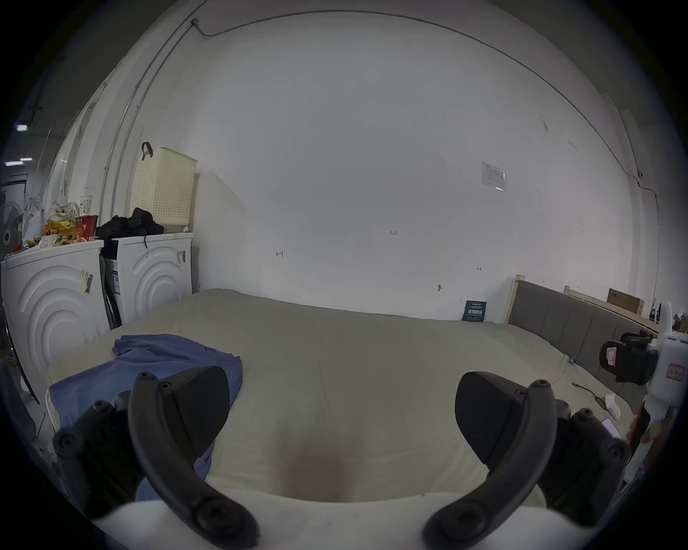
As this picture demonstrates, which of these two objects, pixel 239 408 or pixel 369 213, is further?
pixel 369 213

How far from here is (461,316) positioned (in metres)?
1.178

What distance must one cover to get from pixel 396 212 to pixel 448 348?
2.505 ft

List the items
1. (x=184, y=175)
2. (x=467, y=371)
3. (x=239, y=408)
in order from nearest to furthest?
1. (x=239, y=408)
2. (x=467, y=371)
3. (x=184, y=175)

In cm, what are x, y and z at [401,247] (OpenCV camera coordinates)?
(32.8, -16.2, 112.6)

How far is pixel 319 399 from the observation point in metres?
0.442

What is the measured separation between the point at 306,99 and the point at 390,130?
59.0 cm

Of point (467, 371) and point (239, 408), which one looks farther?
point (467, 371)

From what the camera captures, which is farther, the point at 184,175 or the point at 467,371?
the point at 184,175

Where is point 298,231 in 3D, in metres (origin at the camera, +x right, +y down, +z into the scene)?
(-0.265, -0.259, 1.135)

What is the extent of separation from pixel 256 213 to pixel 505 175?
168.4 cm

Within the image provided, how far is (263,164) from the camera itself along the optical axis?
1071 millimetres

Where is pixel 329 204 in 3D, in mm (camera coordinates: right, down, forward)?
(-86, -403, 1102)

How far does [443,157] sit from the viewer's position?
1.017 meters

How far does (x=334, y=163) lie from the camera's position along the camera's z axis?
1059 mm

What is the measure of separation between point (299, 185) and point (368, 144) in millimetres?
478

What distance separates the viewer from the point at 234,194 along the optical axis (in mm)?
1111

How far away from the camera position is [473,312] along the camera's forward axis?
1170mm

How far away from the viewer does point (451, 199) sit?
106.3cm

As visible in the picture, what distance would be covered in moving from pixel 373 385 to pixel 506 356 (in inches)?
25.30

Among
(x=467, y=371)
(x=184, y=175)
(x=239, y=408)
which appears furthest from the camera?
(x=184, y=175)

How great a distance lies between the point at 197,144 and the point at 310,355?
1.634 m

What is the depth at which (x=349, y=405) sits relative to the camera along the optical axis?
0.431 metres
